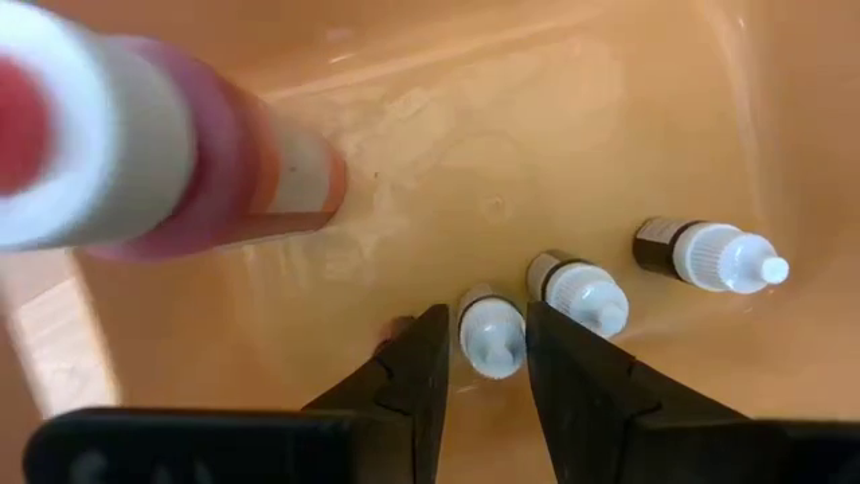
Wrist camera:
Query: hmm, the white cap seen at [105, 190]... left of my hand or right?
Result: left
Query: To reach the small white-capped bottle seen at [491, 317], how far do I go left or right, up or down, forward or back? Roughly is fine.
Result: right: 0 cm, up: 1 cm and back: 1 cm
